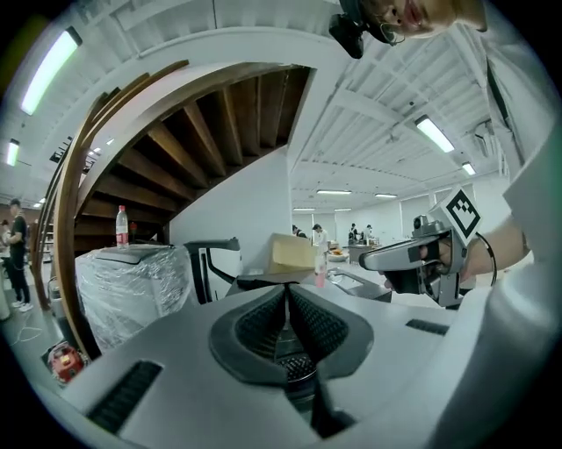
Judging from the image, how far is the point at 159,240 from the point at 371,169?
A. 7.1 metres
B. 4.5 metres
B

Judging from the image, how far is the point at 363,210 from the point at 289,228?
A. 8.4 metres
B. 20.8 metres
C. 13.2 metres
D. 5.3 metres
D

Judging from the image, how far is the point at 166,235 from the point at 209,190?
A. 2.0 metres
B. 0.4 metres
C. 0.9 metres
C

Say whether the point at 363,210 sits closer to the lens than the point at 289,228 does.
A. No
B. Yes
A

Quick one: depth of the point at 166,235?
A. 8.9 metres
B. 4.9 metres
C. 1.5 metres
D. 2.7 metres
C

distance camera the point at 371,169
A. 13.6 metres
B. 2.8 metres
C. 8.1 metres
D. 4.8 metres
B

